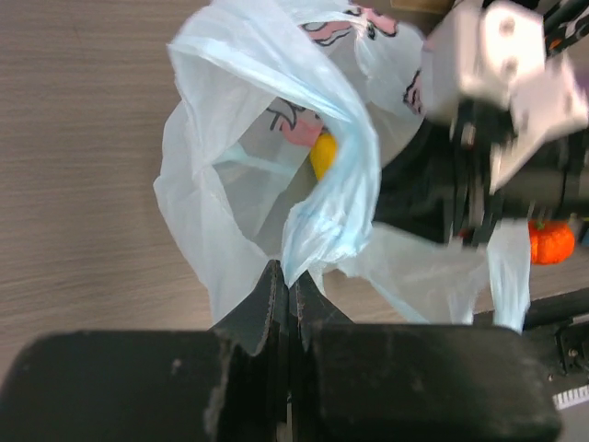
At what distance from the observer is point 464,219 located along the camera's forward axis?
213mm

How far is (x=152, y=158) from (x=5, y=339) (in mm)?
243

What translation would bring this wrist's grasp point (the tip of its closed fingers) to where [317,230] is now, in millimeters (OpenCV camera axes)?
(11, -16, -20)

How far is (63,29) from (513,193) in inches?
19.41

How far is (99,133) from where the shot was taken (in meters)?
0.414

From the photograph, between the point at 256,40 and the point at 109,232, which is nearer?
the point at 256,40

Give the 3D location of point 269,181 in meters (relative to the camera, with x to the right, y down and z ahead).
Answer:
(-0.032, -0.051, 0.448)

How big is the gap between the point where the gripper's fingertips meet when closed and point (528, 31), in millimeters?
144

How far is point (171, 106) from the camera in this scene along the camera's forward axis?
438 mm

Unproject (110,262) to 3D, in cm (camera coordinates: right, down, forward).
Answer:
(-20.8, 4.5, 40.5)

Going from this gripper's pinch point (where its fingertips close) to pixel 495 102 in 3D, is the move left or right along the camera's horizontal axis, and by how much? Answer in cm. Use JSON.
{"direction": "right", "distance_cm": 9.2}

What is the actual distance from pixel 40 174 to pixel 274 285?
1.306ft

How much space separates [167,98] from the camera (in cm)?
43.8

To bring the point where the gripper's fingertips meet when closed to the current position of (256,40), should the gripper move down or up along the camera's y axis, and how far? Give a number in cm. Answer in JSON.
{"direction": "up", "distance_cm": 9.5}

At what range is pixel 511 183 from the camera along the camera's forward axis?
7.95 inches

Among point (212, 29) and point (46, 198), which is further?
point (46, 198)

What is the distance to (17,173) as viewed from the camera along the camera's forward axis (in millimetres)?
388

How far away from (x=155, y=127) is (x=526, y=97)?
0.387 metres

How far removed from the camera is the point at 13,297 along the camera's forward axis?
377 mm

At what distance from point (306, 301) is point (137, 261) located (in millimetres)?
364

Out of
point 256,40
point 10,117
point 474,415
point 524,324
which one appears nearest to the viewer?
point 474,415

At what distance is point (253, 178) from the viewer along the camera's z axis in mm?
446

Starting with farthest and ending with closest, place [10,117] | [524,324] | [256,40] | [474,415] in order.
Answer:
1. [524,324]
2. [10,117]
3. [256,40]
4. [474,415]

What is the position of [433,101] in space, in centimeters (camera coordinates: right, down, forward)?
(6.3, -5.5, 16.2)

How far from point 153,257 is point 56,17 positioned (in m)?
0.300

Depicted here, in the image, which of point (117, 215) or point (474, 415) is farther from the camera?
point (117, 215)

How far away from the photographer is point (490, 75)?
14.5cm
